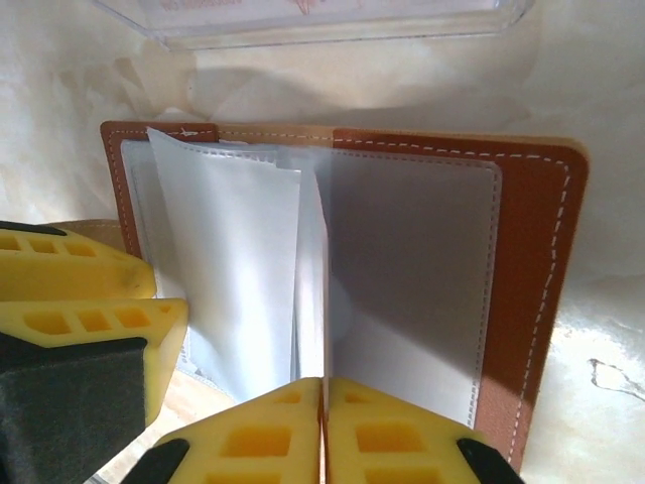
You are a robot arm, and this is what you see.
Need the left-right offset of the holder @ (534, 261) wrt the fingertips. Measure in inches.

2 in to the right

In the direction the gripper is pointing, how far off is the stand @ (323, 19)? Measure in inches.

Approx. 2 in

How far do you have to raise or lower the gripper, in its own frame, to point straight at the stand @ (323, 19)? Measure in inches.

3 in up

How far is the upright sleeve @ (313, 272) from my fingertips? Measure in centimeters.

Approx. 4 cm

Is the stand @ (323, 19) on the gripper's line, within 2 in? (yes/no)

No

